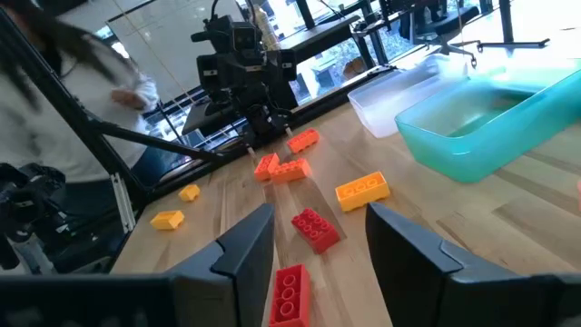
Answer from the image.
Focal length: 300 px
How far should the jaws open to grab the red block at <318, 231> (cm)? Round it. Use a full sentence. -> The real-world width of the red block at <318, 231> is close to 3 centimeters.
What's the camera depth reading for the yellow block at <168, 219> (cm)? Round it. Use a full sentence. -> In this image, the depth of the yellow block at <168, 219> is roughly 55 centimeters.
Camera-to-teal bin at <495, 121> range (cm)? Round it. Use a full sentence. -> As far as I can tell, the teal bin at <495, 121> is 30 centimeters from the camera.
